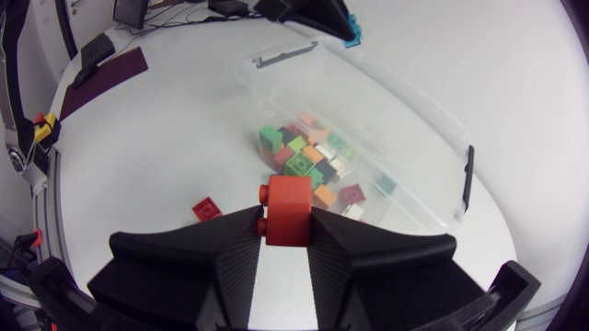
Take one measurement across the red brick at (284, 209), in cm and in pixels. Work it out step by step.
Physical span ≈ 3.3 cm
Endpoints: (282, 245), (286, 175)
Apparent span = √((286 − 282)² + (245 − 175)²) = 70 px
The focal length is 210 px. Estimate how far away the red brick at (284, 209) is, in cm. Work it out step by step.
Depth = focal length × physical span / apparent span = 210 × 3.3 / 70 = 9.9 cm
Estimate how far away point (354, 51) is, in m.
0.295
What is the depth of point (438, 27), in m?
0.343
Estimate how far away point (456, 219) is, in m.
0.129
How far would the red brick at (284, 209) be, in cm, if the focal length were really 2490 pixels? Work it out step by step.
Depth = focal length × physical span / apparent span = 2490 × 3.3 / 70 = 117.4 cm
